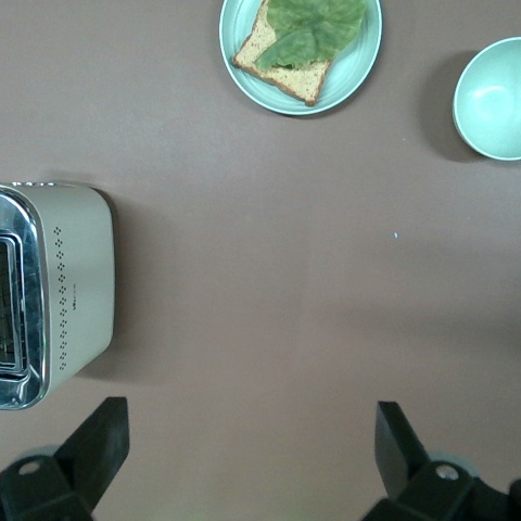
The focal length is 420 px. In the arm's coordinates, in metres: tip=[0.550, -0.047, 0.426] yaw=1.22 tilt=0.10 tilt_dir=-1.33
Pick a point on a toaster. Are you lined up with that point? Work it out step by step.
Toaster: at (33, 243)
Spot straight below the gripper: (296, 265)
Offset right in the picture ≈ -0.263 m
Offset up in the picture ≈ 0.051 m
Picture right, in the arm's axes = (cos(yaw), sin(yaw)) = (cos(1.22), sin(1.22)) = (0.344, 0.939)
Picture up, in the arm's axes = (-sin(yaw), cos(yaw)) = (-0.939, 0.344)
Move = offset right * picture right + offset up * picture up = -0.263 * (0.344, 0.939) + 0.051 * (-0.939, 0.344) = (-0.138, -0.229) m
New position = tip + move = (0.550, -0.047) + (-0.138, -0.229) = (0.412, -0.276) m
Length of the move = sqrt((-0.138)^2 + (-0.229)^2) = 0.267 m
Lined up (within 0.02 m)? 0.267 >= 0.02, so no
